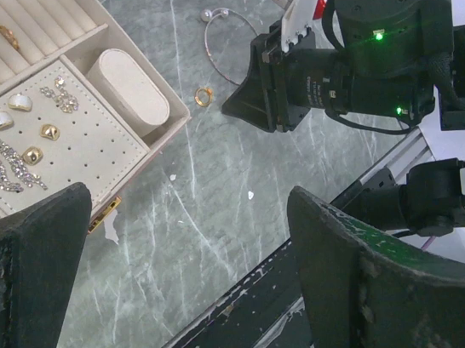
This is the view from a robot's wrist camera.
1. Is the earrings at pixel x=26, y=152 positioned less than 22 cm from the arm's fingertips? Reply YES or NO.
YES.
